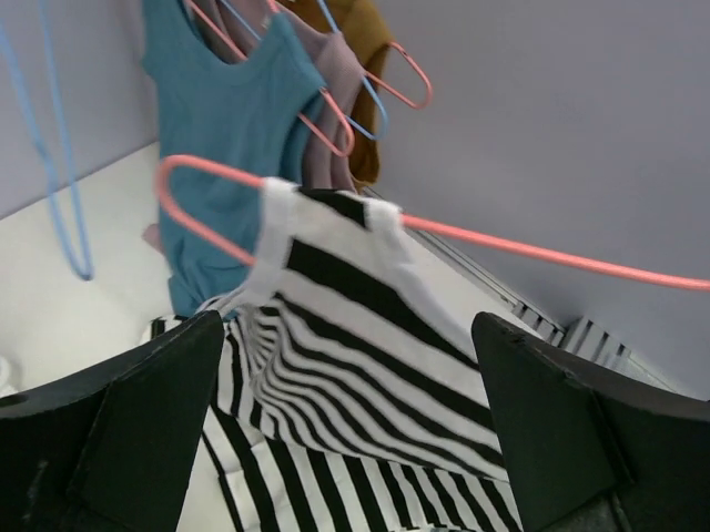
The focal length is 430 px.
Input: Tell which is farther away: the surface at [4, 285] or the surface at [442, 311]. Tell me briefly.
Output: The surface at [4, 285] is farther.
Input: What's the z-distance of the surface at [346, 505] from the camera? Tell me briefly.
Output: The surface at [346, 505] sits about 19.7 inches away.
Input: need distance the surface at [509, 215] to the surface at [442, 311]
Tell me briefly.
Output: It's about 21.3 inches.
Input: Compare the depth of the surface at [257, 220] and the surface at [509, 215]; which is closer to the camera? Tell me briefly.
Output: That would be the surface at [257, 220].
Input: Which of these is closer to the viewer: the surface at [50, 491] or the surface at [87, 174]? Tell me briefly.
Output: The closer one is the surface at [50, 491].
